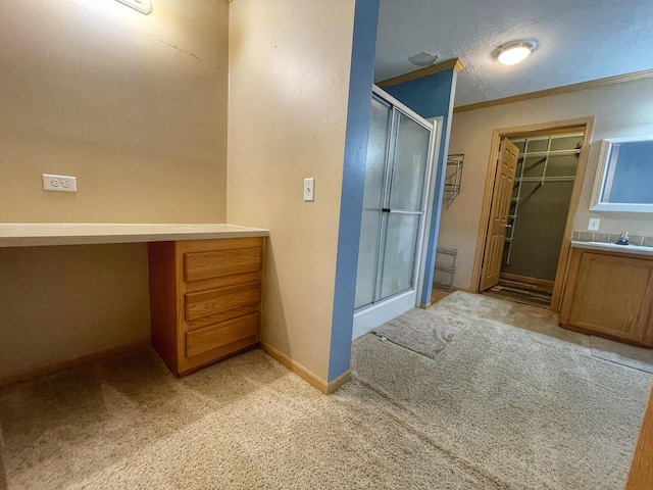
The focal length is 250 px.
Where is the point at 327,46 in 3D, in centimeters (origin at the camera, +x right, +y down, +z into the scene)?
(0, -100, 128)

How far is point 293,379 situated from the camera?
150 cm

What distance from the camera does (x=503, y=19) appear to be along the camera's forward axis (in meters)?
1.88

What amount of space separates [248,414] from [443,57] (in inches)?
125

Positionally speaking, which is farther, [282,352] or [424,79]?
[424,79]

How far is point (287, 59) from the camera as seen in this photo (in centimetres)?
147

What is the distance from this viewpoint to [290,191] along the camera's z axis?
4.97 ft

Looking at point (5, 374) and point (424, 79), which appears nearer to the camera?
point (5, 374)

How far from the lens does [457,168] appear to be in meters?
3.45

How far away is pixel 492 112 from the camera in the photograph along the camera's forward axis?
319 centimetres

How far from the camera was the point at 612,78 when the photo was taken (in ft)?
8.16

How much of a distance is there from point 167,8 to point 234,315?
6.38ft

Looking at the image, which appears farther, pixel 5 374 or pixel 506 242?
pixel 506 242

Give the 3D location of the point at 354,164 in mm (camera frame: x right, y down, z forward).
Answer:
(144, -411, 1307)

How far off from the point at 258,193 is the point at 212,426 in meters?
1.31

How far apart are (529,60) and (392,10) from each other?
146cm

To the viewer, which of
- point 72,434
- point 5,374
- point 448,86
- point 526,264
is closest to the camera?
point 72,434

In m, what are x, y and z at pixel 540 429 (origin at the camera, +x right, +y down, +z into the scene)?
(1.03, 0.89, 1.23)

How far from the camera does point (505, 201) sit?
366 centimetres

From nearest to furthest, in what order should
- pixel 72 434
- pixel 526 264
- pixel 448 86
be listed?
pixel 72 434, pixel 448 86, pixel 526 264

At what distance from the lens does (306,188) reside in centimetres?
142

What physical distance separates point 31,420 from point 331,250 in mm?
1534

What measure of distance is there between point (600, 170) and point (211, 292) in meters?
3.73
